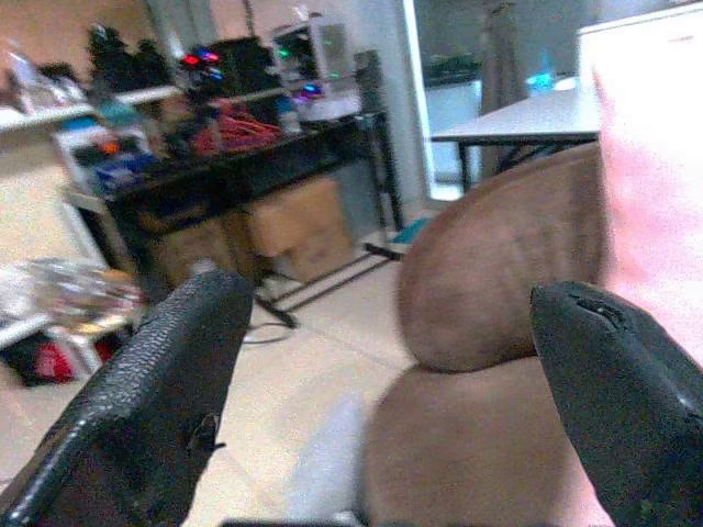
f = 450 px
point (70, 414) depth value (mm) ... 59
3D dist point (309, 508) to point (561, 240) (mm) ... 588
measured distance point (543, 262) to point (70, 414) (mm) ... 799
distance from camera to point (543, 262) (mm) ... 770
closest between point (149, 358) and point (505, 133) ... point (149, 358)
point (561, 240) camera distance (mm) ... 760
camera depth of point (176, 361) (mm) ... 67
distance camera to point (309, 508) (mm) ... 650
